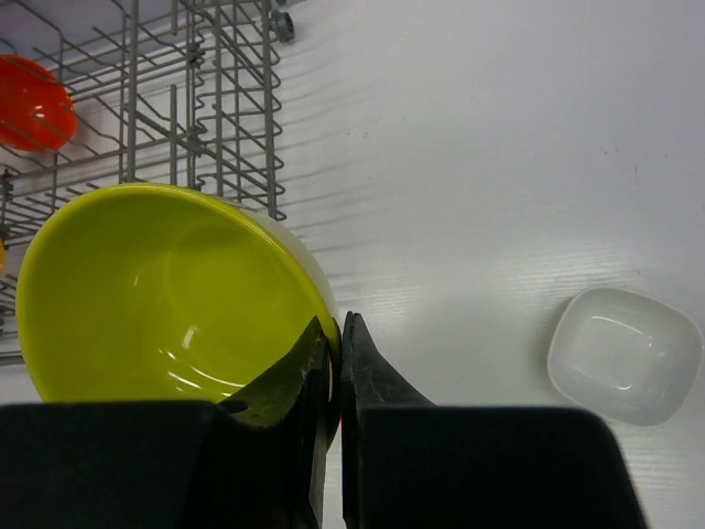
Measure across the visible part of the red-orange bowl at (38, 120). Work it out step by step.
Actual size ≈ 10.7 cm
Opposite edges: (38, 64), (38, 150)
Size in pixels = 150 − 64 = 86 px
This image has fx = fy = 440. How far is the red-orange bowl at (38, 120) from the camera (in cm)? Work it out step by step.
Distance = focal length × actual size ÷ size in pixels = 440 × 10.7 ÷ 86 = 54.7 cm
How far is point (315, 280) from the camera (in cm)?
12.5
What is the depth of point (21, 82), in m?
0.524
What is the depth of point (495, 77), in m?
0.445
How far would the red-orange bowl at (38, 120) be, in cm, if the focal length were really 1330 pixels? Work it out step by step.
Distance = focal length × actual size ÷ size in pixels = 1330 × 10.7 ÷ 86 = 165.5 cm
